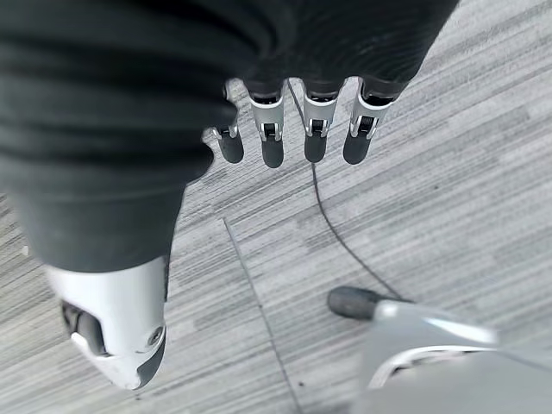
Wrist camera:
(1) Can you tell me which is farther away, the spot at pixel (181,105) or the spot at pixel (374,103)?
Solution: The spot at pixel (374,103)
(2) Let me know whether the spot at pixel (298,107) is farther from the camera than 2 m. Yes or no?
Solution: No
(3) Tell me if the spot at pixel (512,127) is beyond 0.9 m from the camera. Yes or no?
Solution: No
(4) Depth to the spot at pixel (99,292), please. (in metres)
Solution: Approximately 0.063 m
(5) How far is the spot at pixel (512,127) located from the spot at pixel (181,105), in metres?
Solution: Approximately 0.727 m
